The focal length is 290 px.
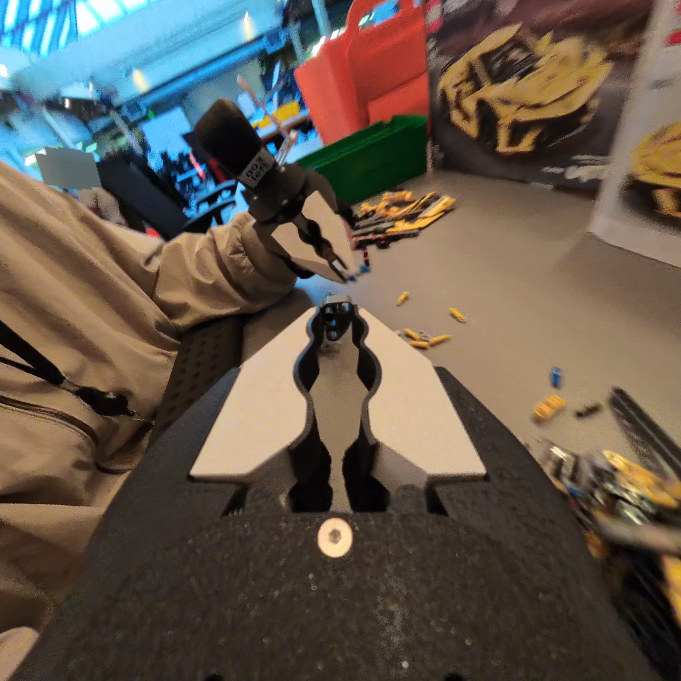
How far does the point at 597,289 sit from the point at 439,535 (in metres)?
0.321

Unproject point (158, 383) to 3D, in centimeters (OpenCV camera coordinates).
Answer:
(-23.3, 5.6, 36.6)

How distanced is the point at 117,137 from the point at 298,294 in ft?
21.810

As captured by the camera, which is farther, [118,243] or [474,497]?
[118,243]

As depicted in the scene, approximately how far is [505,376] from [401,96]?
2.708ft

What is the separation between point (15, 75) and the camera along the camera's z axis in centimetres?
406.0

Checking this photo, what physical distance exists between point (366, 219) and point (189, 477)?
562mm

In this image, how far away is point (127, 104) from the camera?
470.0cm

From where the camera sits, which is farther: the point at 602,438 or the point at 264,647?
the point at 602,438

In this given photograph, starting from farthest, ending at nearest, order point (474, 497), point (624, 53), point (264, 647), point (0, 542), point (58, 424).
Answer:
1. point (624, 53)
2. point (58, 424)
3. point (0, 542)
4. point (474, 497)
5. point (264, 647)

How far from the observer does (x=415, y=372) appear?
93 millimetres

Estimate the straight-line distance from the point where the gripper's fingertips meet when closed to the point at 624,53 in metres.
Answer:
0.430

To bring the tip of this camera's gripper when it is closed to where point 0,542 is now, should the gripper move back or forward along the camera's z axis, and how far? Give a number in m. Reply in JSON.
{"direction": "forward", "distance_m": 0.067}

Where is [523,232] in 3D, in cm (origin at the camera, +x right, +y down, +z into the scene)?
(23.6, -13.9, 36.8)

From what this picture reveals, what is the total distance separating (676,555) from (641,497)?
30 mm

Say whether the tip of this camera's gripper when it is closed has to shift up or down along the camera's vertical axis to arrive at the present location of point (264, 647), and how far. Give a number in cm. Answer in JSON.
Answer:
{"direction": "down", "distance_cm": 5.7}

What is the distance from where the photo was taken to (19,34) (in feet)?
12.904

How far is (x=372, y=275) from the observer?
41.9 centimetres

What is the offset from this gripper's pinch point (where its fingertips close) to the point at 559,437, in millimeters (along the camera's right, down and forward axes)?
(148, 81, 40)

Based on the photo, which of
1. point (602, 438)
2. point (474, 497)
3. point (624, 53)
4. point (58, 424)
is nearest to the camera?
point (474, 497)

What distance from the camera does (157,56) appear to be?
14.812 ft

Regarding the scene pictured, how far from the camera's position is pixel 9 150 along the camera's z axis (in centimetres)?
427.2

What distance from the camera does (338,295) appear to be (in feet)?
0.474

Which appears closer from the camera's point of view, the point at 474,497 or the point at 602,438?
the point at 474,497

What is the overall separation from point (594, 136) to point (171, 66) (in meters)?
6.721

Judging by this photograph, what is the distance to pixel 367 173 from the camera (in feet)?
2.055

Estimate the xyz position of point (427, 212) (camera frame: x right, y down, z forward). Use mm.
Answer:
(144, -212, 473)
